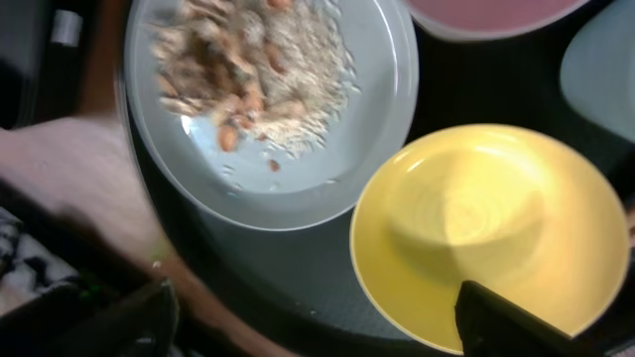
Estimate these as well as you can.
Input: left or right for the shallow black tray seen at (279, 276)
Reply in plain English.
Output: Horizontally, the shallow black tray seen at (279, 276) is offset from the gripper to the left.
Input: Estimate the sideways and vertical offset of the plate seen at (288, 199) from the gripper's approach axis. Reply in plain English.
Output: The sideways and vertical offset from the gripper's axis to the plate seen at (288, 199) is 2.0 cm to the left and 3.9 cm down.
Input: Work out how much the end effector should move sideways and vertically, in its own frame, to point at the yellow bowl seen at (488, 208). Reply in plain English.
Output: The alignment correction needed for the yellow bowl seen at (488, 208) in the end effector's frame is 10.4 cm to the right and 2.6 cm down.
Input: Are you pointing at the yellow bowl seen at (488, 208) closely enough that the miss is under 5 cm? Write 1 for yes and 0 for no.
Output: 0
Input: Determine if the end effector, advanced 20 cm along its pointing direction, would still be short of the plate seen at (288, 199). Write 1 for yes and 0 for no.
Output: 0
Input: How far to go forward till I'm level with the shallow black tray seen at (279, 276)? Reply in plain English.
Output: Looking down the gripper's axis, the fingertips are behind the shallow black tray seen at (279, 276) by 12.4 cm.
